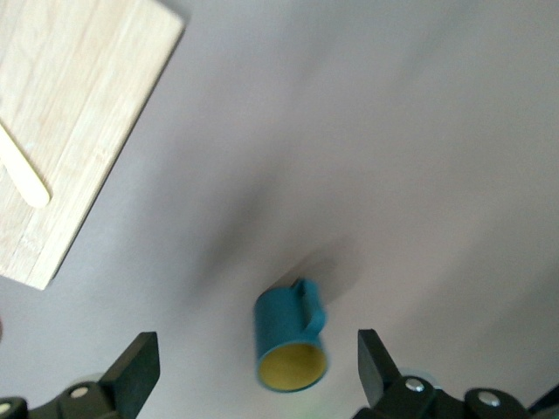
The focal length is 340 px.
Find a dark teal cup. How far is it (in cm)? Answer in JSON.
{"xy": [290, 316], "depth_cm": 38.4}
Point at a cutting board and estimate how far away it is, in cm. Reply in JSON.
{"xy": [82, 61], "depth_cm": 28.6}
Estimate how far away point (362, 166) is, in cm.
38.2
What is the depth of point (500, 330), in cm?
51.6
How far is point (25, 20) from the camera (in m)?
0.269
